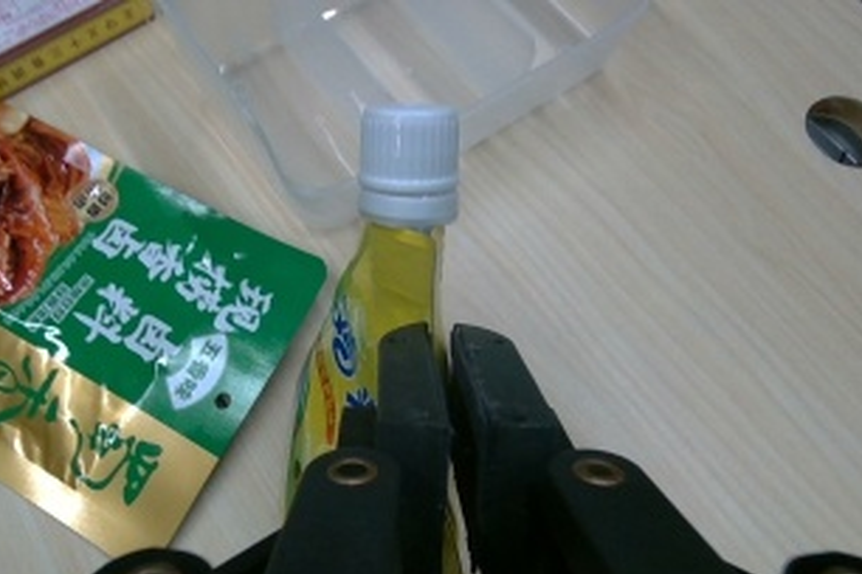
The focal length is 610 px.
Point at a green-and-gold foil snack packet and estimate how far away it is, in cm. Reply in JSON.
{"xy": [52, 308], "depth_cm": 29.2}
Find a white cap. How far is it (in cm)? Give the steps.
Pixel: (407, 133)
Endpoints: (408, 105), (408, 226)
Span in pixels = 226 − 105 = 121 px
Real span ≈ 2.4 cm
Depth = focal length × real span ÷ span in pixels = 610 × 2.4 ÷ 121 = 12.1 cm
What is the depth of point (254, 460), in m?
0.282
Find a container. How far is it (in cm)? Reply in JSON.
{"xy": [311, 60], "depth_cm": 35.5}
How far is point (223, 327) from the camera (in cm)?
29.3
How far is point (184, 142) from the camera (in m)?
0.337
